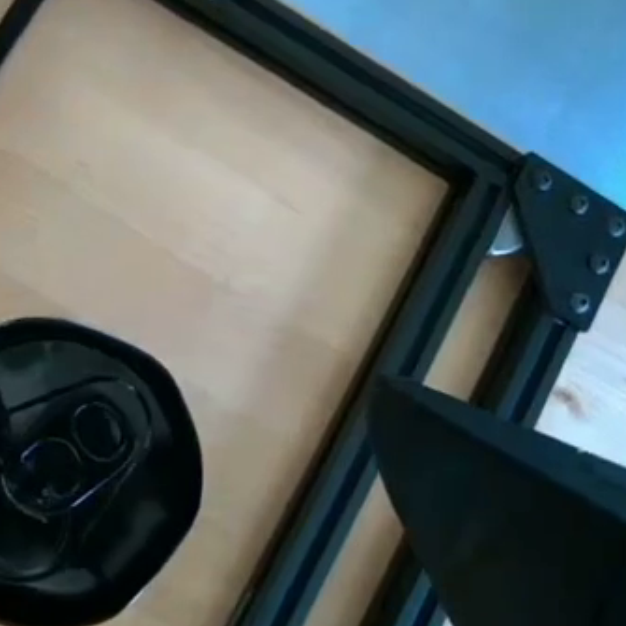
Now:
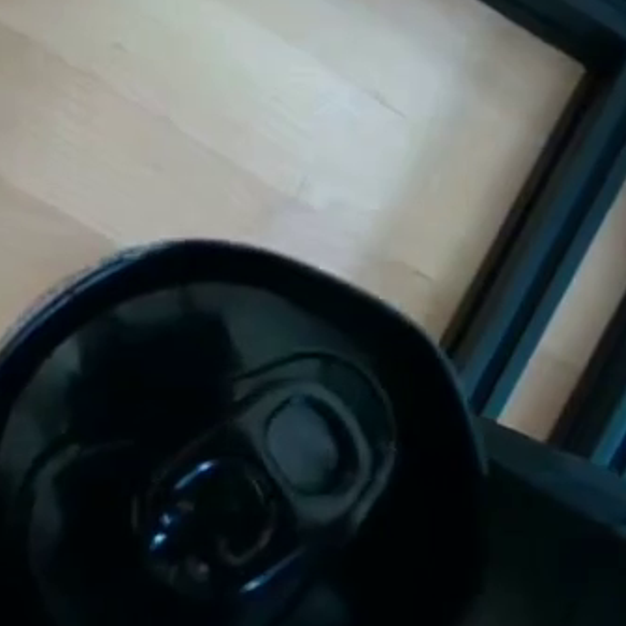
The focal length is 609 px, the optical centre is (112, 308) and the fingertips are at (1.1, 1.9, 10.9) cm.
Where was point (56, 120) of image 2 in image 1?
[35, 220]
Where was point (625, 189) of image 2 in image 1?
[476, 281]
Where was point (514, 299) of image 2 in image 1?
[397, 367]
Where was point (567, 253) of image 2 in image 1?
[434, 328]
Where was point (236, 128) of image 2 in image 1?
[178, 228]
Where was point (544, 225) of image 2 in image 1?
[418, 306]
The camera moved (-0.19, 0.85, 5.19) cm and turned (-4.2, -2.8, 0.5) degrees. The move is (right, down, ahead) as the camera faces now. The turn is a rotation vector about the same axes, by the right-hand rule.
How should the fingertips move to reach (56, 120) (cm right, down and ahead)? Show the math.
In image 1: (35, 220)
Lens distortion: small
Without the rotation = (35, 220) rotated by (4.2, 2.8, -0.5) degrees = (63, 175)
Shift in y = 175 - 120 = 55 px
Pixels from centre = 175 - 308 = -133 px
Depth = (focal length · move down - pixels from centre · move ahead) / shift = (609 · 0.85 - (-133) · 5.19) / 55 = (517.65 - (-690.27)) / 55 = 1207.92 / 55 = 22.0 cm
Right of the camera = (x - centre x) · depth / focal length = (56 - 112) · 22.0 / 609 = -2.0 cm
Down from the camera = (y - centre y) · depth / focal length = (120 - 308) · 22.0 / 609 = -6.8 cm
From the fingertips = (right, down, depth) - fingertips = (-2.0, -6.8, 22.0) - (1.1, 1.9, 10.9) = (-3.1, -8.7, 11.1) cm
Between the fingers? no
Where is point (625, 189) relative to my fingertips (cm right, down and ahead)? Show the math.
In image 1: (476, 281)
Lens distortion: small
Without the rotation = (476, 281) rotated by (4.2, 2.8, -0.5) degrees = (520, 231)
Shift in x = 520 - 625 = -105 px
Pixels from centre = 520 - 112 = 408 px
Depth = (focal length · move right - pixels from centre · move ahead) / shift = (609 · (-0.19) - 408 · 5.19) / (-105) = (-115.71 - 2117.52) / (-105) = -2233.23 / (-105) = 21.3 cm
Right of the camera ≈ 18.2 cm
Down from the camera ≈ -4.2 cm
From the fingertips = (right, down, depth) - fingertips = (18.2, -4.2, 21.3) - (1.1, 1.9, 10.9) = (17.1, -6.1, 10.4) cm
Between the fingers? no
